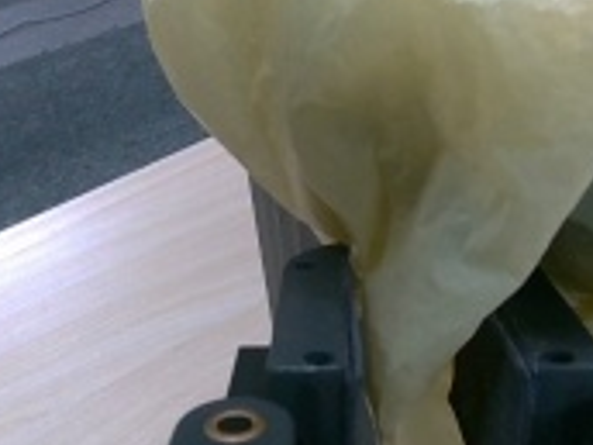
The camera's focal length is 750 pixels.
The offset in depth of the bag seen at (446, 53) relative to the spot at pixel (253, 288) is -30.7 cm.
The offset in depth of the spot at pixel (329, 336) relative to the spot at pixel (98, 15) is -160.0 cm.
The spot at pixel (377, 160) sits 9.3 cm from the camera.
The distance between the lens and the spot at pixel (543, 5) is 7.7 cm.
